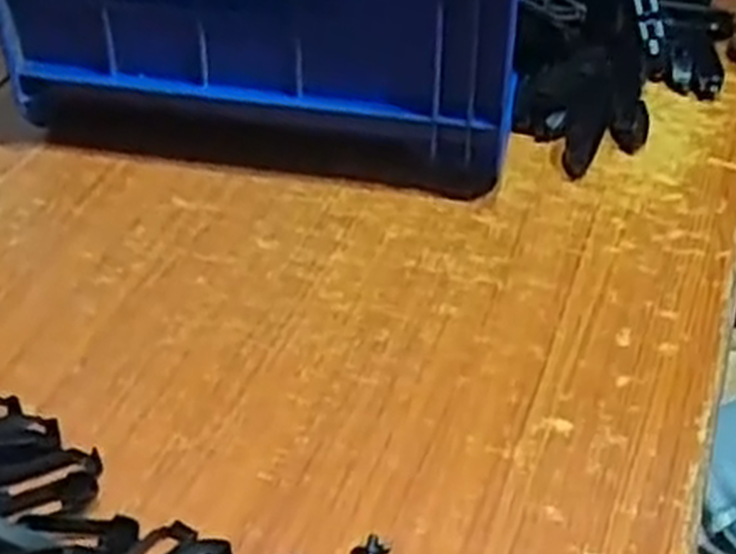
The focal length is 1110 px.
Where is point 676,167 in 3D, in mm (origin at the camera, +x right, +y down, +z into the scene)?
(193, -69, 682)

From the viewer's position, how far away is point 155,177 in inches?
26.64

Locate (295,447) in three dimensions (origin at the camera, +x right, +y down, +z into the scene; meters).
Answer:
(-0.033, 0.079, 0.519)

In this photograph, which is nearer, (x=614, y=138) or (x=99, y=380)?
(x=99, y=380)

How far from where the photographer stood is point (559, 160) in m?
0.699

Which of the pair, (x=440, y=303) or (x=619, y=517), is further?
(x=440, y=303)

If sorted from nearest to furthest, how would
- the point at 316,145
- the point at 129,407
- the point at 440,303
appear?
the point at 129,407, the point at 440,303, the point at 316,145

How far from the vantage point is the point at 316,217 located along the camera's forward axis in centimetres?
64.8

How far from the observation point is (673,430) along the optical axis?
1.710ft

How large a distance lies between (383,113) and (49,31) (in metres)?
0.196

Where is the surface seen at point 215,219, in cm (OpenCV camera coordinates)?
(-8.8, -3.4, 64.9)

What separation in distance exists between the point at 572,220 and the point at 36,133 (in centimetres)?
35.2

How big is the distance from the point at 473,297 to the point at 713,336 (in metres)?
0.128

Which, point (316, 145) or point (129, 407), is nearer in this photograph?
point (129, 407)

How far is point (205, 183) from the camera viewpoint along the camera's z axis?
671mm

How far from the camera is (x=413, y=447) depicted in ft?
1.699

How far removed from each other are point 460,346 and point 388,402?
5.4cm

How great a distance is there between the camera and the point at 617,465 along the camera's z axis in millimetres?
508

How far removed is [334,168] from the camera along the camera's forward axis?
2.275 feet

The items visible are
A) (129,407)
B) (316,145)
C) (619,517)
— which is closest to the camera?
(619,517)

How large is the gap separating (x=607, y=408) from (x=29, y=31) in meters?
0.388

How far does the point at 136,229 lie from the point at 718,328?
330 millimetres

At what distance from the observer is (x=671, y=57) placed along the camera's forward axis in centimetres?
76.1
